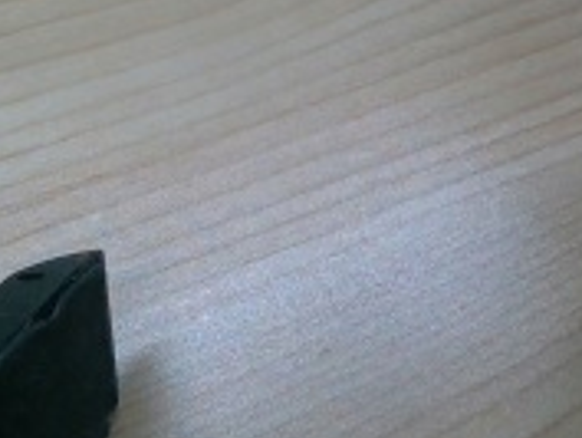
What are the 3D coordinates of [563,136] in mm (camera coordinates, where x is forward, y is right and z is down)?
(160, 62, -19)

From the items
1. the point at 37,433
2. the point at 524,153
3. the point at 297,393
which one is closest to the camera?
the point at 37,433

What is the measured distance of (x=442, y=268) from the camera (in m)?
0.14

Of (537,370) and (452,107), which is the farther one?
(452,107)

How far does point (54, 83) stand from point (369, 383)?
0.325 feet

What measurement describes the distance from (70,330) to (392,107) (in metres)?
0.10

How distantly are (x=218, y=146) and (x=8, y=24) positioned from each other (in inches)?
2.49

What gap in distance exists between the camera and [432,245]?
0.480ft

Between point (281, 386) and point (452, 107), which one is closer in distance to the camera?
point (281, 386)

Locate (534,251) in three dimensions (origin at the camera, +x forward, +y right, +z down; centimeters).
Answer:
(14.5, 5.1, 0.7)

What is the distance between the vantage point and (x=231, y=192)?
6.01 inches

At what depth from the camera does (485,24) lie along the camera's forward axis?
17.6 cm

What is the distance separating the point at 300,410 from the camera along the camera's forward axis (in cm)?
13.0

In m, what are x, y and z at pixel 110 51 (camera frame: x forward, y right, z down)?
(0.172, -0.042, -0.040)

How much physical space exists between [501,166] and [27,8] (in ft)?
0.39

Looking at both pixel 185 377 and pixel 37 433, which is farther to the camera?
pixel 185 377

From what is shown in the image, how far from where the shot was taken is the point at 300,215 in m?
0.15

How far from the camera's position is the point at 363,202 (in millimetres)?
151

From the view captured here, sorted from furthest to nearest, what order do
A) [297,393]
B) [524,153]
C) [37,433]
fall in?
[524,153]
[297,393]
[37,433]

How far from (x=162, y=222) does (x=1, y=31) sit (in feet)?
0.22

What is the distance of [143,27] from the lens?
0.576 ft

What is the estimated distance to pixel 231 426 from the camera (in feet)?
0.42
